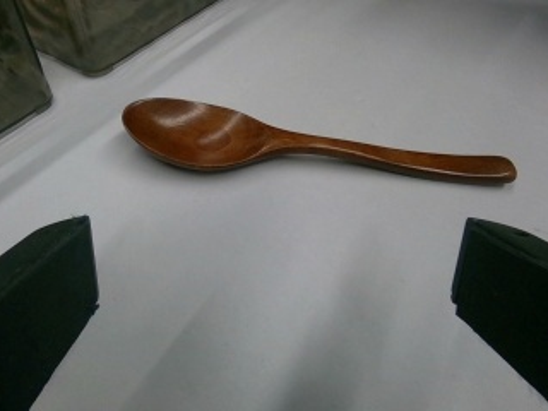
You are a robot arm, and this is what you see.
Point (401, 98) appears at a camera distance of 0.22m.
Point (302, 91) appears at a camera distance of 0.21m.
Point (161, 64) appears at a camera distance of 0.22m.
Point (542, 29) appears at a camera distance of 0.29m.
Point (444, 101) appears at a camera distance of 0.22m.
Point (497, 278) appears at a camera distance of 0.08m.
